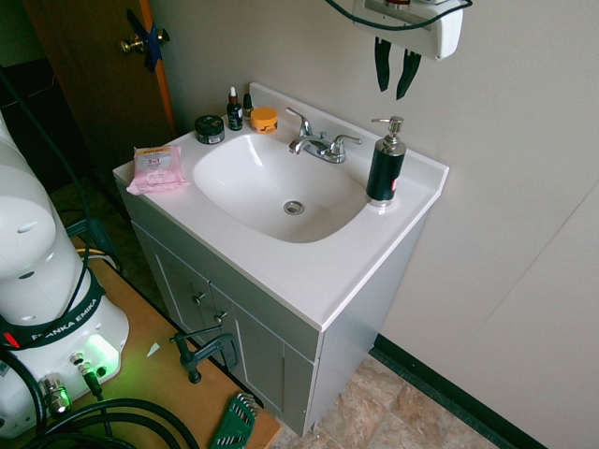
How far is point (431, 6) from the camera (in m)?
0.51
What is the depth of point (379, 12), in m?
0.59
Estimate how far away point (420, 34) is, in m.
0.55
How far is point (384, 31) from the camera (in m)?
0.60
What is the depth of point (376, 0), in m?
0.59
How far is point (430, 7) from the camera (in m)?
0.51
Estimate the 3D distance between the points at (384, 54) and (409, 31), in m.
0.08
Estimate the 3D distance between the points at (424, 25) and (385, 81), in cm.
15.0
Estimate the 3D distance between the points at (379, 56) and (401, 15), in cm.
8.9
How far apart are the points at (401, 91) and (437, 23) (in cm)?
13.6
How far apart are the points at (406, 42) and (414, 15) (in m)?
0.04
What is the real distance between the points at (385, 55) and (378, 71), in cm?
3.1
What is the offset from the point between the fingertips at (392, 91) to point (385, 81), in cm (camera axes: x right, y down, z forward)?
-1.2, -2.0, 0.7
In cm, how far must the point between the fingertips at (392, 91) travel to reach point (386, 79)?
2.7
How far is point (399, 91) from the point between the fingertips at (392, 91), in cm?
3.1
